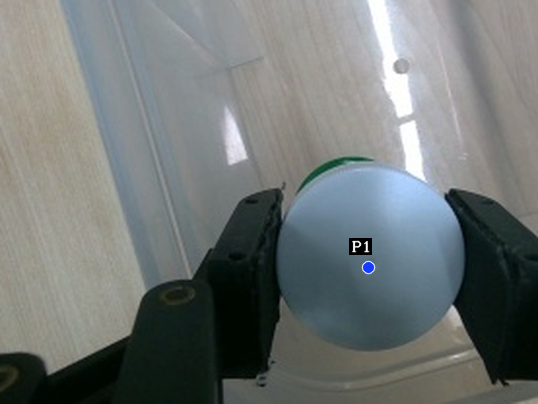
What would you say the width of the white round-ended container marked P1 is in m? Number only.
0.038

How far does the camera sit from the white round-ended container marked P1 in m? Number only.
0.085

